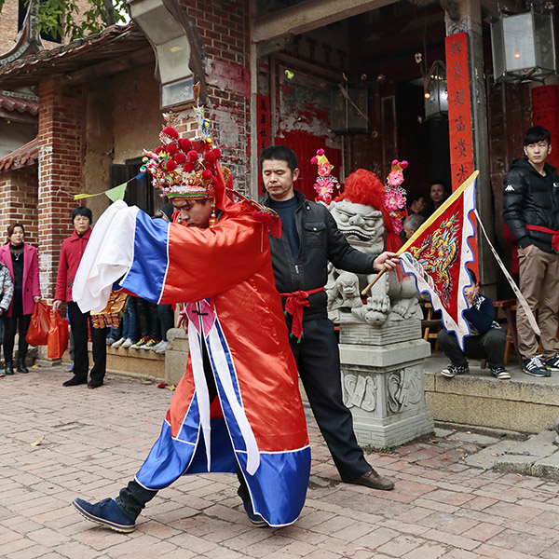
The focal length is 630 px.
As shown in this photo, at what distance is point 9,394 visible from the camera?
283 inches

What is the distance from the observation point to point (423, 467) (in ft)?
13.7

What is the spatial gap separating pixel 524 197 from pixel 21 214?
8.56 metres

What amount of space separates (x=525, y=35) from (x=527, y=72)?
0.32 metres

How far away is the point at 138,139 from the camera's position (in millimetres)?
9508

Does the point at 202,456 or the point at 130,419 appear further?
the point at 130,419

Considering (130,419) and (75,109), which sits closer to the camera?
(130,419)

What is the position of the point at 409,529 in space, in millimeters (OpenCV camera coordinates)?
(643, 1237, 3125)

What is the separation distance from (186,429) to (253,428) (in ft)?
1.20

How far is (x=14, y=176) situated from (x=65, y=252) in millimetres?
4053

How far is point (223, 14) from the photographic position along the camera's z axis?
735cm

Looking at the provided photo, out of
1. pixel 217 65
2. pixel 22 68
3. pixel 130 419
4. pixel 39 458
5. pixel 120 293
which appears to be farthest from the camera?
pixel 22 68

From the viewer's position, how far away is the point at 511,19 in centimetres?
576

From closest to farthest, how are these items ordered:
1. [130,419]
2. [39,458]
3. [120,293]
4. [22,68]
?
1. [120,293]
2. [39,458]
3. [130,419]
4. [22,68]

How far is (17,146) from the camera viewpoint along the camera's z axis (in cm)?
1299

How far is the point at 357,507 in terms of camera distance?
3455mm

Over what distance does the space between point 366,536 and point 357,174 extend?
2598 millimetres

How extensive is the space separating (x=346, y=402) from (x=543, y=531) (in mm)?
1844

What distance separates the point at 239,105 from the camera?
297 inches

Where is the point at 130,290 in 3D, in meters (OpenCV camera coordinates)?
(-0.67, 0.05, 2.86)

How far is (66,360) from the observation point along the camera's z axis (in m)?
9.54

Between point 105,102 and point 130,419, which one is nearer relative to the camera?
point 130,419

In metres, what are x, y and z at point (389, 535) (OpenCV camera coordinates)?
(0.54, 1.24, 3.06)
